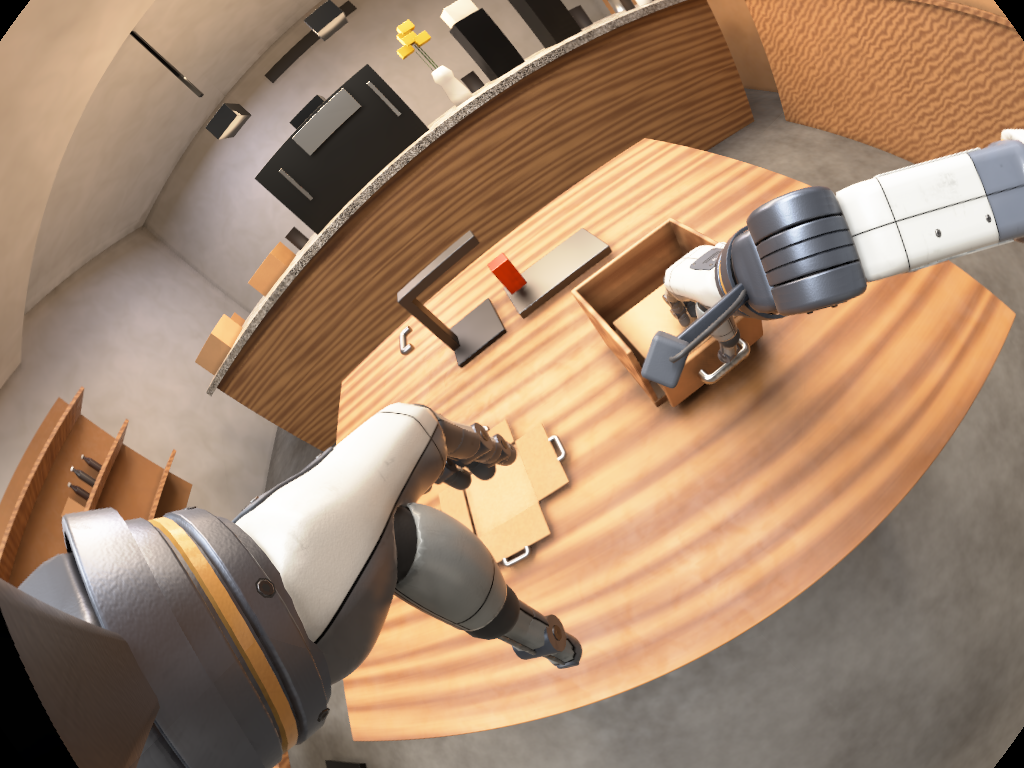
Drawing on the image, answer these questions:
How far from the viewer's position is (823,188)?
0.388 feet

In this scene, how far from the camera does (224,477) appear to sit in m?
2.745

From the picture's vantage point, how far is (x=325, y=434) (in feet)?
8.264

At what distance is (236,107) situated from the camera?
128.7 cm

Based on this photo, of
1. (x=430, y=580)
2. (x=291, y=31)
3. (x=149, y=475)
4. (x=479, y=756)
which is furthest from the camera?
(x=291, y=31)

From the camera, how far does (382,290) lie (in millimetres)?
1990

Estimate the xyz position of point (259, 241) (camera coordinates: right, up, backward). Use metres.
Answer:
(-3.300, 1.863, -3.827)

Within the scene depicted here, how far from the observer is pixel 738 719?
1.845 ft

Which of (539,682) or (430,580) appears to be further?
(539,682)

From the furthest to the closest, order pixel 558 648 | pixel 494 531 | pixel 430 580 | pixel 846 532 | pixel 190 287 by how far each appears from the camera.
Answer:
pixel 190 287, pixel 494 531, pixel 846 532, pixel 558 648, pixel 430 580

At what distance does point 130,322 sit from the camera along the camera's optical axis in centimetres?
239.3

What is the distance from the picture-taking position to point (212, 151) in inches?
112.14

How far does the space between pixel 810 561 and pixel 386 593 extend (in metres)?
0.384

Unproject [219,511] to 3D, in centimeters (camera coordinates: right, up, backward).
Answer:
(-264.2, -115.1, -248.6)

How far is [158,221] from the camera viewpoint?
3.012 metres

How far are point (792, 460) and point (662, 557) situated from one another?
0.176m

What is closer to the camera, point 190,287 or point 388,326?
point 388,326

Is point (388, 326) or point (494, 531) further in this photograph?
point (388, 326)

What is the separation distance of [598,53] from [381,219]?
1500 millimetres

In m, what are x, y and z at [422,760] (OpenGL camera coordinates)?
(-0.358, -1.508, -0.906)

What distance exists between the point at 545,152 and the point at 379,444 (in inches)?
81.56

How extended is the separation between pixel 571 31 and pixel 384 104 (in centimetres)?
119.5

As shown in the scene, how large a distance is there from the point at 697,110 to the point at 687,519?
250.7cm
